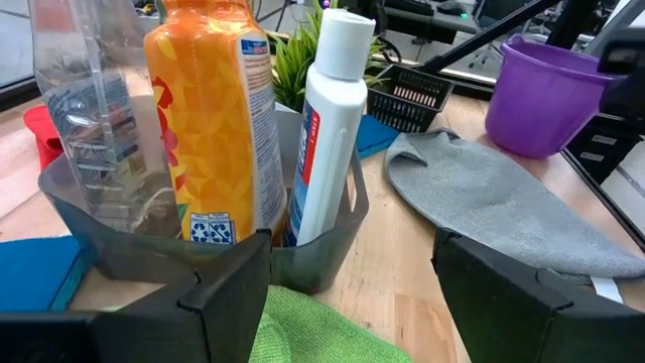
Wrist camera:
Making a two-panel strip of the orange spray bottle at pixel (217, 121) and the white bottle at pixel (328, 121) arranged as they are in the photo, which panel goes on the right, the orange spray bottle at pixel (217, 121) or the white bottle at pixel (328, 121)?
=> the white bottle
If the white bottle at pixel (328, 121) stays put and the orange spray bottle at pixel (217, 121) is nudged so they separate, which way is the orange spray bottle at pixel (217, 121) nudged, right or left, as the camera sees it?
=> left
